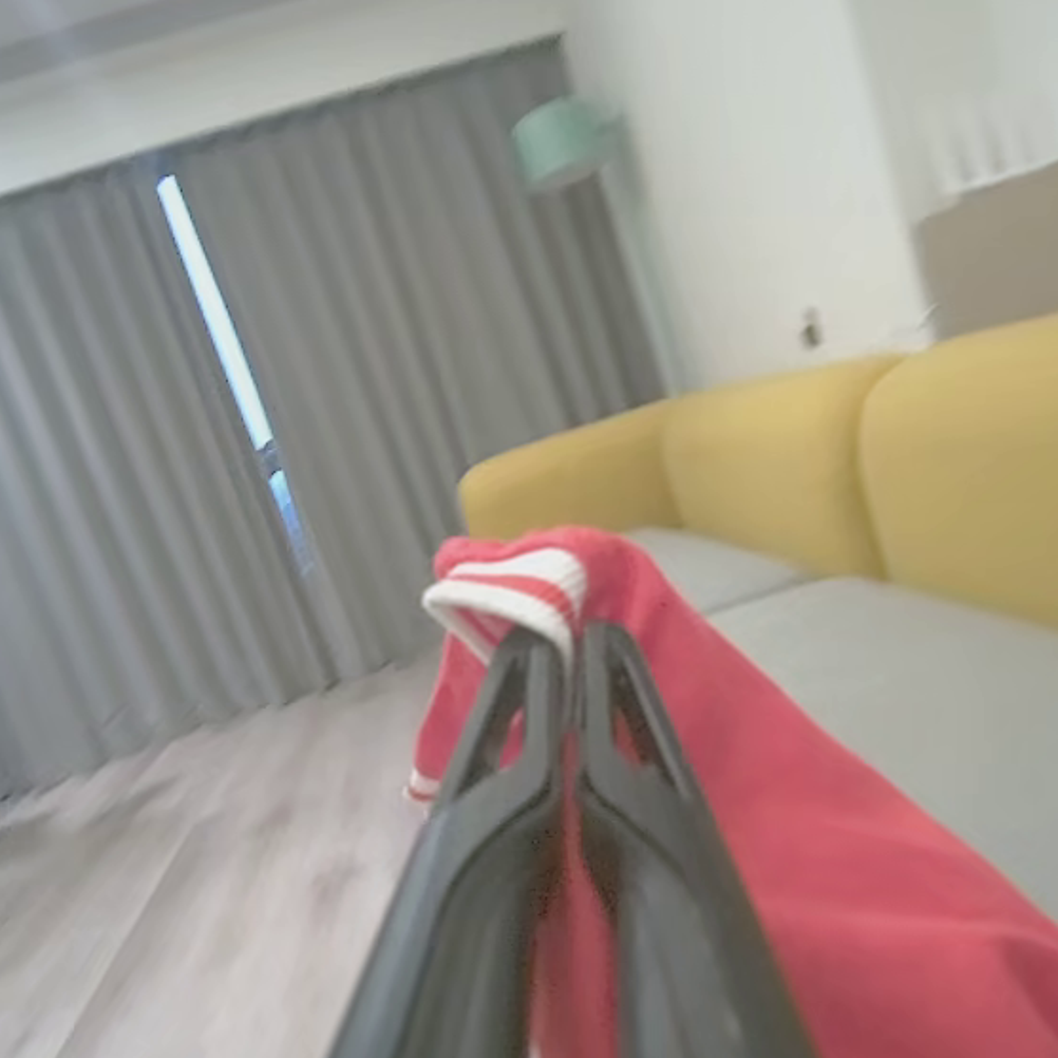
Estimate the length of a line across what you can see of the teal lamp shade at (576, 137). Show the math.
Real size ~ 31.1 cm
Endpoints: (519, 157), (611, 126)
Apparent size = sqrt((611 - 519)**2 + (157 - 126)**2) = 97 px
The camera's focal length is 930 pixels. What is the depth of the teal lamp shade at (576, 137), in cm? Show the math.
Distance = focal length * real size / apparent size = 930 * 31.1 / 97 = 298.2 cm
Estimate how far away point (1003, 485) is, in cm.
118.9
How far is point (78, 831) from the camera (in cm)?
277.2
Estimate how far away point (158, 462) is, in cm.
344.2
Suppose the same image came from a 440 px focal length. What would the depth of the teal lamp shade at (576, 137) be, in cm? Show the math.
Distance = focal length * real size / apparent size = 440 * 31.1 / 97 = 141.1 cm
